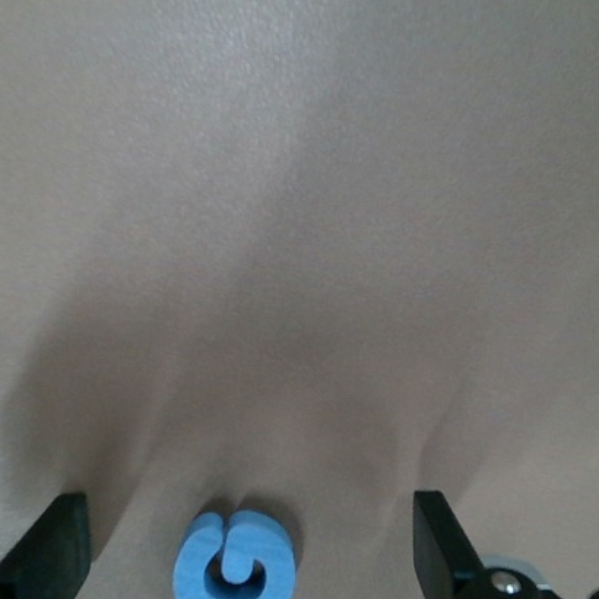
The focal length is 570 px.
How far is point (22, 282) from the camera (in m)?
0.138
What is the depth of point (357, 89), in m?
0.139
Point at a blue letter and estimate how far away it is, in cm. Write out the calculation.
Pixel: (234, 573)
Edges: (173, 573), (295, 573)
Apparent size = 295 − 173 = 122 px
True size ≈ 3.1 cm
Distance = focal length × true size ÷ apparent size = 570 × 3.1 ÷ 122 = 14.5 cm
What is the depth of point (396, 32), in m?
0.138
